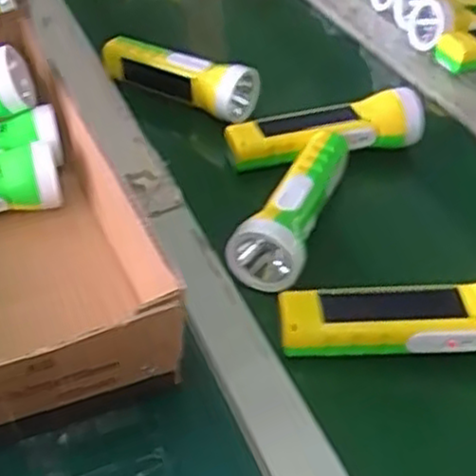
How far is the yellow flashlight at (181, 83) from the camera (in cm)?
72.3
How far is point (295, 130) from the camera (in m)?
0.616
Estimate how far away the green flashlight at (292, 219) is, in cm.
56.3
